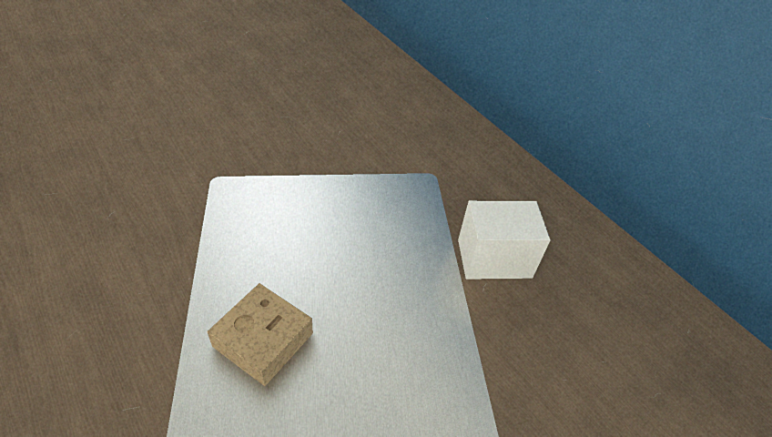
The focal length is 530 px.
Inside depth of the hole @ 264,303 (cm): 0.4
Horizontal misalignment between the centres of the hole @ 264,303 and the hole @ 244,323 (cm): 2.8
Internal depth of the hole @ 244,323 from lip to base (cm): 0.3
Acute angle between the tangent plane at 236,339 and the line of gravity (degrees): 90
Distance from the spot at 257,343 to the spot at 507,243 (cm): 26.8
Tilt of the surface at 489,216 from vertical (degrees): 90
